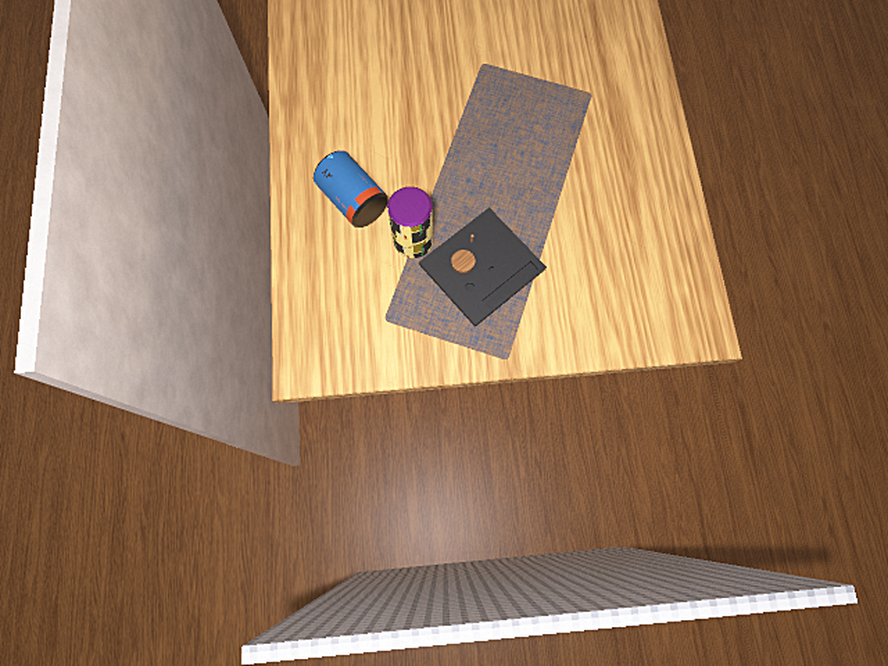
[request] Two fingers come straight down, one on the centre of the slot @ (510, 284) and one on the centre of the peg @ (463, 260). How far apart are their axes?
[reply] 8 centimeters
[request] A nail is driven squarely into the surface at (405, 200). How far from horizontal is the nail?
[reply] 90 degrees
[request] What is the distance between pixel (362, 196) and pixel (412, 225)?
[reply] 12 centimeters
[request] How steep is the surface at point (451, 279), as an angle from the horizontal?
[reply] 1 degree
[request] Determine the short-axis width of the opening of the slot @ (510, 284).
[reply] 2 centimeters
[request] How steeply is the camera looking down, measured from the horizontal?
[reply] 73 degrees
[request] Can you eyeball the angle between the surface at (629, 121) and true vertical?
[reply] 90 degrees
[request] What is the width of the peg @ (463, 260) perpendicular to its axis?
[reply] 4 centimeters
